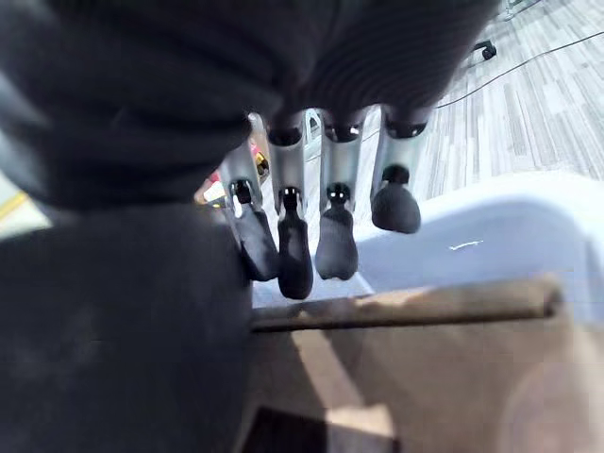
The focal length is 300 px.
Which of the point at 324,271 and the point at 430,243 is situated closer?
the point at 324,271

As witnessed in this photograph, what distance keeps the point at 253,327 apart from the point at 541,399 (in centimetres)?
8.4

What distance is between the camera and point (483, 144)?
1.03m

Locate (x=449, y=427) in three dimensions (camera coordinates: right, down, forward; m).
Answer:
(0.039, 0.045, 0.072)

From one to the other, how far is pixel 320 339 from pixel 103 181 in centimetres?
7.7

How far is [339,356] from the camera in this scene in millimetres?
94

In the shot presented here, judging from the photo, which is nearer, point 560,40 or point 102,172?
point 102,172

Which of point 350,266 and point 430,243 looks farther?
point 430,243

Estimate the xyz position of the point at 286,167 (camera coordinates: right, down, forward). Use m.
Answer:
(-0.001, -0.031, 0.125)

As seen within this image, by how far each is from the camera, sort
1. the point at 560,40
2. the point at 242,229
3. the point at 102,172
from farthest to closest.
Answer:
the point at 560,40 → the point at 242,229 → the point at 102,172

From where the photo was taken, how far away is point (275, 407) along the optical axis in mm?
91

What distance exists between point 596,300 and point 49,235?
0.21 metres

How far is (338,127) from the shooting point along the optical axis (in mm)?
102

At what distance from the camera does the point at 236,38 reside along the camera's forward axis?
6.0 cm

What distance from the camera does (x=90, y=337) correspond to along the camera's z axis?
2.55 inches

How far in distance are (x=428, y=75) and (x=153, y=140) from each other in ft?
0.23

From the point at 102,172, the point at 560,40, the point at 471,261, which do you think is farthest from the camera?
the point at 560,40

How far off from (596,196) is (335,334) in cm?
15.4

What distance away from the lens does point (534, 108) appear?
996 millimetres

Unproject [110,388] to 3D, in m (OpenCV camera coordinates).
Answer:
(-0.040, 0.033, 0.067)

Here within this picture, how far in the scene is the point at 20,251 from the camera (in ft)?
0.19

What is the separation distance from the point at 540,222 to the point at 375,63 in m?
0.15

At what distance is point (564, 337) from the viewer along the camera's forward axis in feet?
0.26
